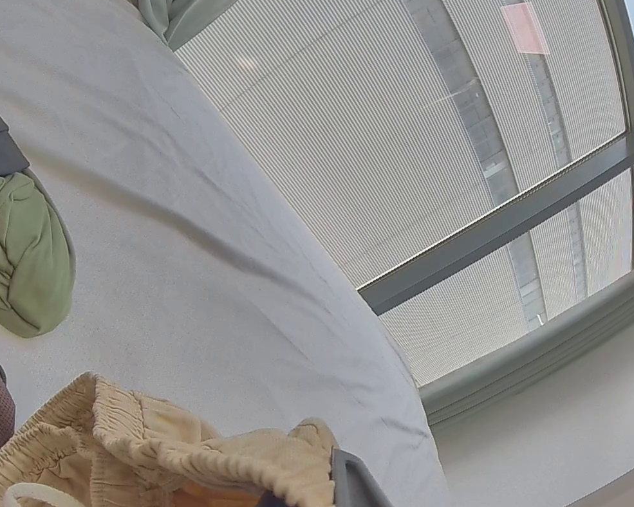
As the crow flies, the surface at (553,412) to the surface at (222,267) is 210.7 centimetres.
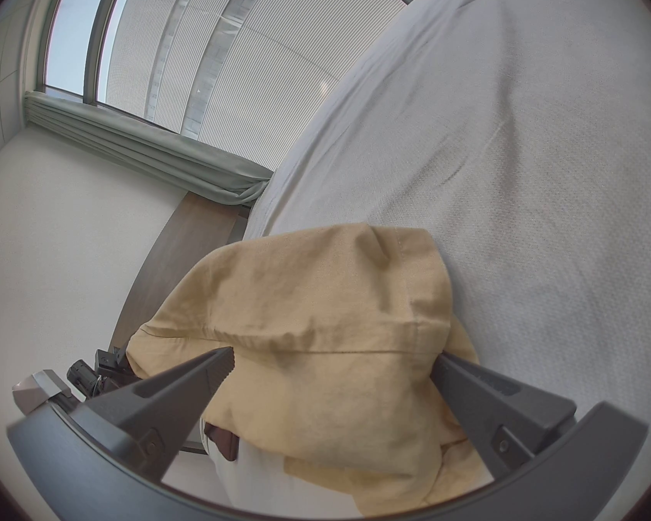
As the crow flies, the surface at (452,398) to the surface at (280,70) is 131.0 centimetres.
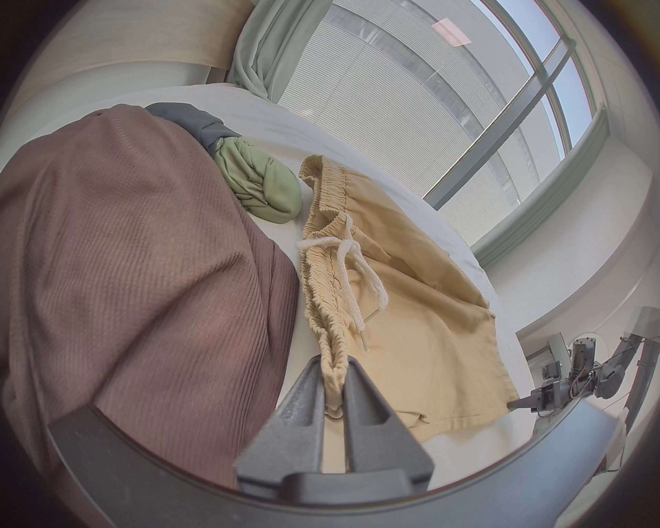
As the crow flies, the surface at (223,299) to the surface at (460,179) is 154.5 centimetres.
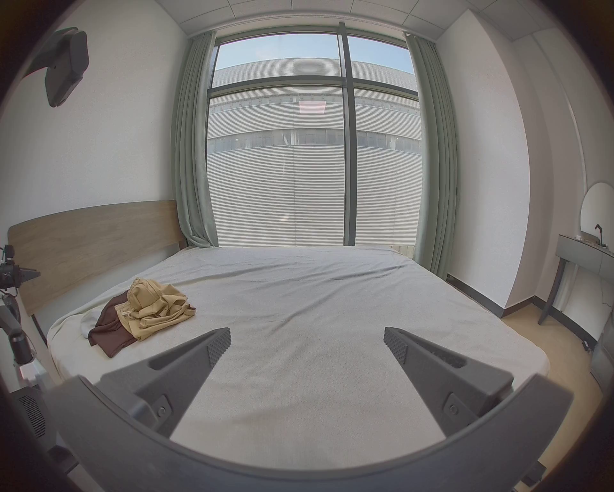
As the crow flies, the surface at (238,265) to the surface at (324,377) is 86.5 centimetres.
